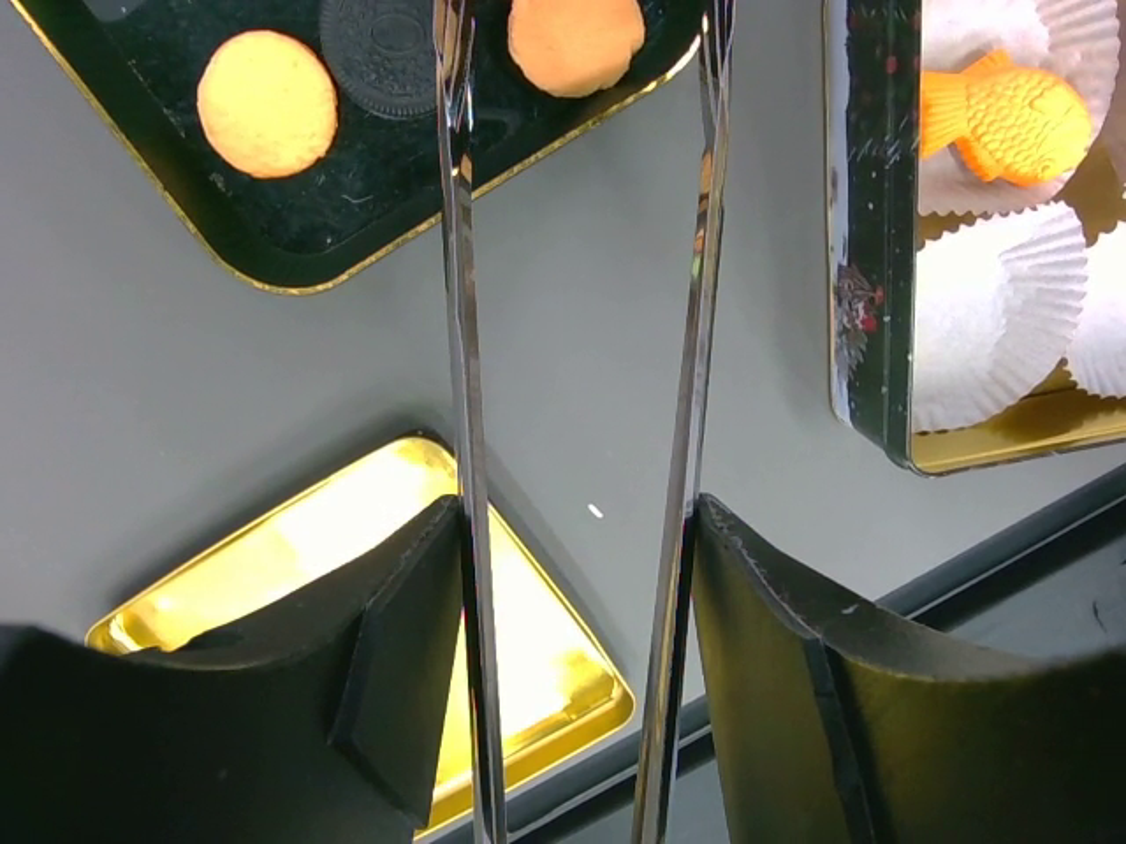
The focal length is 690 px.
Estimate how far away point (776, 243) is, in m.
0.259
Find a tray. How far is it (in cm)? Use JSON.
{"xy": [291, 236], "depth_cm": 23.7}
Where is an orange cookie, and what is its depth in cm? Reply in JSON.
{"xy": [264, 95], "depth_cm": 21.2}
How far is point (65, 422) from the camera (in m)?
0.255
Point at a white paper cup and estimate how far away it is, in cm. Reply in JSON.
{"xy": [1003, 280], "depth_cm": 25.7}
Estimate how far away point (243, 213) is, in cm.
23.2
